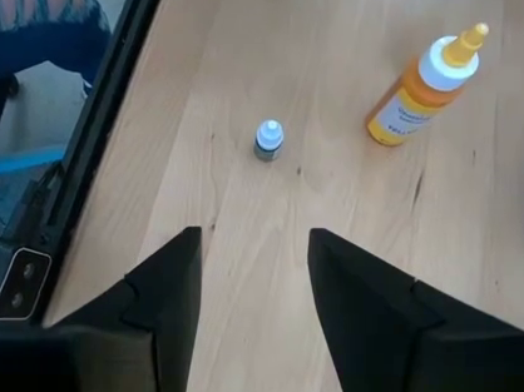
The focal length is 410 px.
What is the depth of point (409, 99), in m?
0.249
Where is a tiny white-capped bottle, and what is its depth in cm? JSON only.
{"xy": [268, 139], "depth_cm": 27.2}
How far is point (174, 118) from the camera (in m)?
0.318
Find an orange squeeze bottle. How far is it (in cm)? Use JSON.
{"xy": [421, 87], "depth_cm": 23.6}
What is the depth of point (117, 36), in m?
0.337
